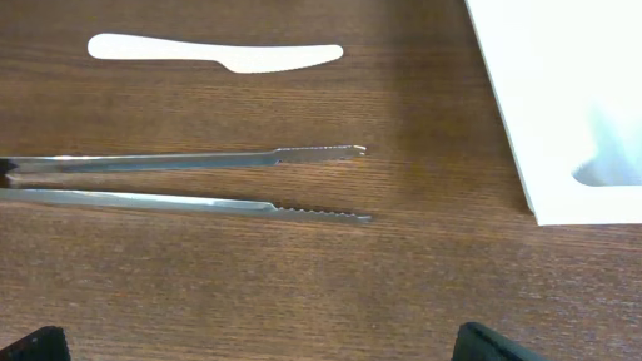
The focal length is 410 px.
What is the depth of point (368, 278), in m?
0.20
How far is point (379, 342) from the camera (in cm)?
18.2
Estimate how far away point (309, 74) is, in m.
0.26
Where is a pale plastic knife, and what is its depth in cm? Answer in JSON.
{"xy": [247, 59], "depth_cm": 26.7}
